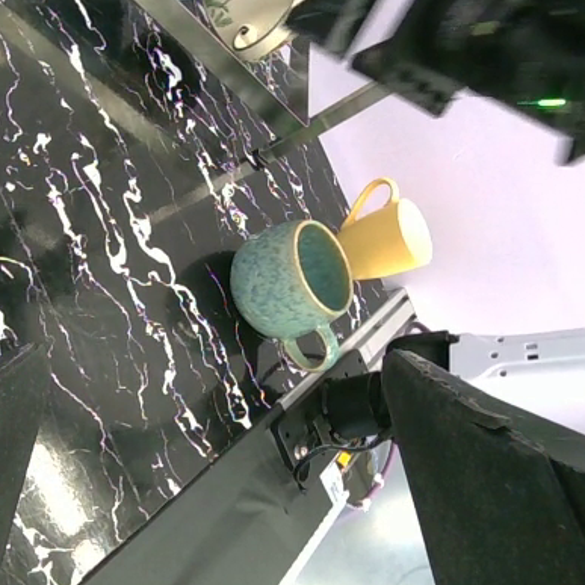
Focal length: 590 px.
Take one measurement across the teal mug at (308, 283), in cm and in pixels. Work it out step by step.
Real size ≈ 11.7 cm
Edges: (260, 332), (342, 250)
Size in the image = sqrt((342 - 260)^2 + (332 - 250)^2) = 116 px
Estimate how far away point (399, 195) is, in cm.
83.5
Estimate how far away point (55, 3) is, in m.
0.508
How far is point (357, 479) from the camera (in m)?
0.627
